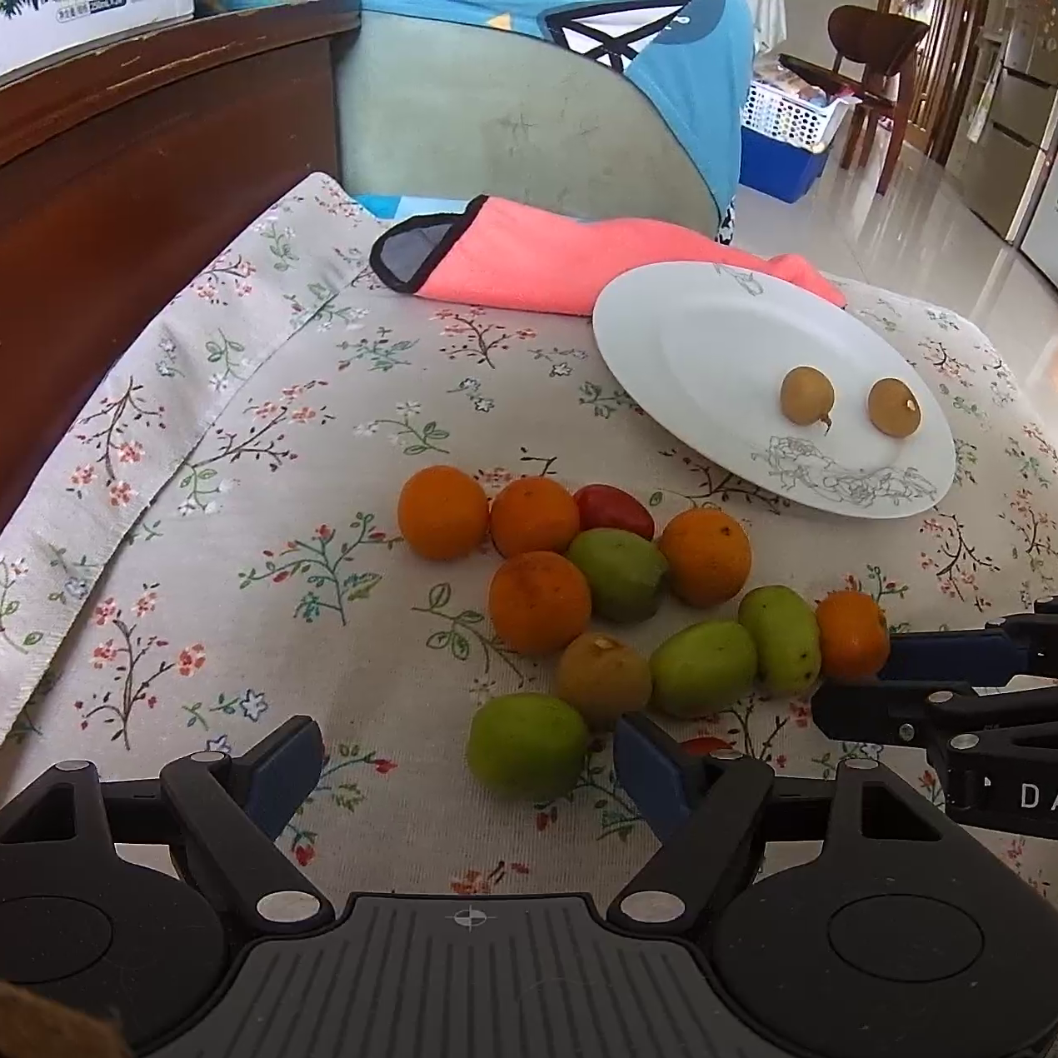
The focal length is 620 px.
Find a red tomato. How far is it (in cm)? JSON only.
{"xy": [603, 506], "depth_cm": 21.1}
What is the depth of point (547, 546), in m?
0.200
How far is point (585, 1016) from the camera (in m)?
0.045
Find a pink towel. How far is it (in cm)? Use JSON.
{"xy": [501, 253], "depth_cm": 30.4}
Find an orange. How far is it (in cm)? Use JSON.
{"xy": [538, 606], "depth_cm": 18.1}
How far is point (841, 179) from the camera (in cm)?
171.3
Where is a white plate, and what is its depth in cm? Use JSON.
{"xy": [701, 344], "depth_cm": 29.2}
